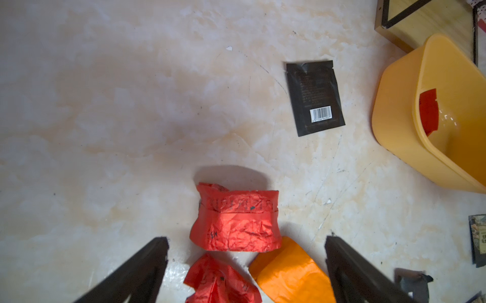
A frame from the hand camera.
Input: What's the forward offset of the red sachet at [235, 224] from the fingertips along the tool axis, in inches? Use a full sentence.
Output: To be level with the red sachet at [235, 224], the gripper must still advance 2.0 inches.
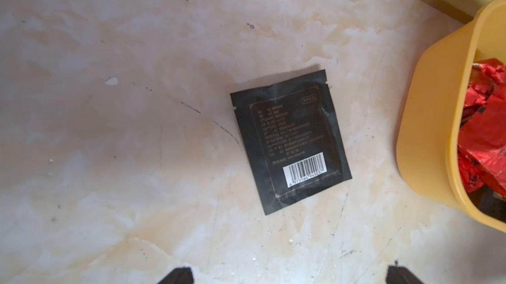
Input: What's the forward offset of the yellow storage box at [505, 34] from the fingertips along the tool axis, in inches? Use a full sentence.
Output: To be level with the yellow storage box at [505, 34], the gripper must still advance 6.1 inches.
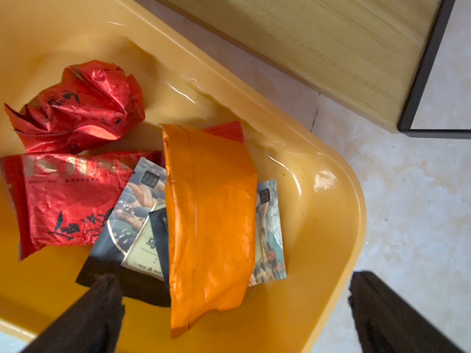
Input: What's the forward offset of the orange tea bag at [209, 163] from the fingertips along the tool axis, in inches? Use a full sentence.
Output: To be level with the orange tea bag at [209, 163], the gripper must still advance 3.1 inches.
